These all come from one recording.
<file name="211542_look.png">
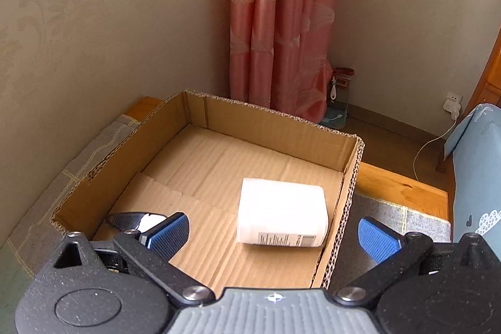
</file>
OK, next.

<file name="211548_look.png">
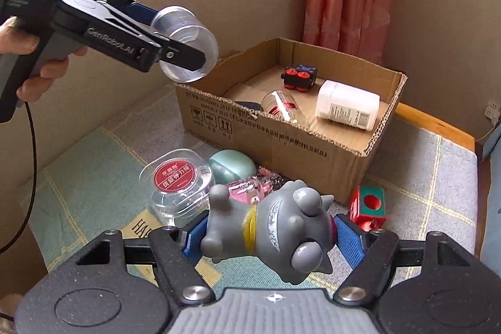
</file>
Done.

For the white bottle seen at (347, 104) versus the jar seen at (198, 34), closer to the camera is the jar.
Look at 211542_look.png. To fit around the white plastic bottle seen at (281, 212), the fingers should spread nine centimetres.
